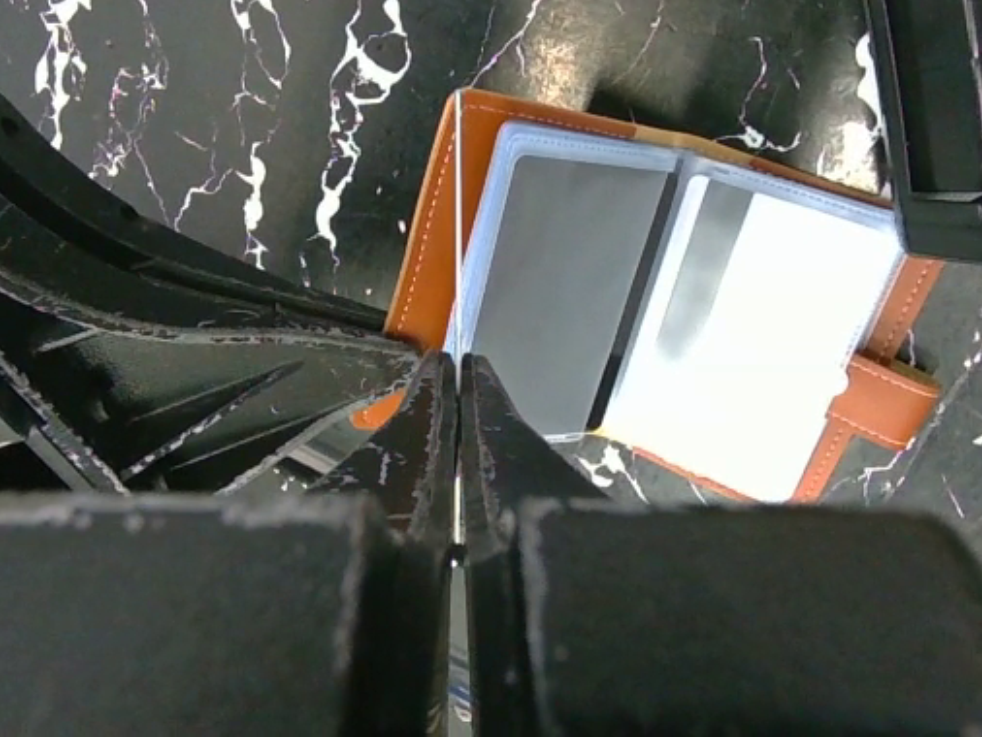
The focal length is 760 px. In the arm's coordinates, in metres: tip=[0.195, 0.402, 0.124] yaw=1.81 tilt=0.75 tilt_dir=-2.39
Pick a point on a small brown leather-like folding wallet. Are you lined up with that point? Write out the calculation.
Small brown leather-like folding wallet: at (885, 402)
Going straight down, the gripper lands at: (561, 300)
Gap right in the picture: about 0.083 m
Gap up in the picture: about -0.031 m
Picture right, in the arm's axes = (cos(yaw), sin(yaw)) = (cos(1.81), sin(1.81)) = (-0.237, 0.972)
Picture up, in the arm's axes = (-sin(yaw), cos(yaw)) = (-0.972, -0.237)
Move = gap right * picture right + gap up * picture up = 0.083 * (-0.237, 0.972) + (-0.031) * (-0.972, -0.237) = (0.010, 0.088) m
Target = tip + move = (0.195, 0.402) + (0.010, 0.088) = (0.205, 0.490) m
Distance to move = sqrt(0.010^2 + 0.088^2) = 0.089 m
Lined up (within 0.02 m)? 0.089 >= 0.02, so no
